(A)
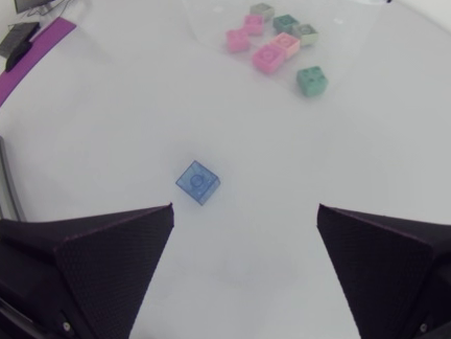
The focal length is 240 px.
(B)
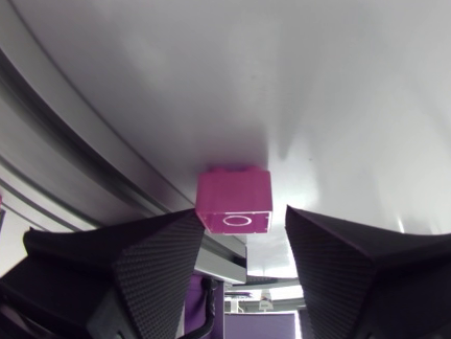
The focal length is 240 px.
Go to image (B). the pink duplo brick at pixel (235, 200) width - 3.5 centimeters
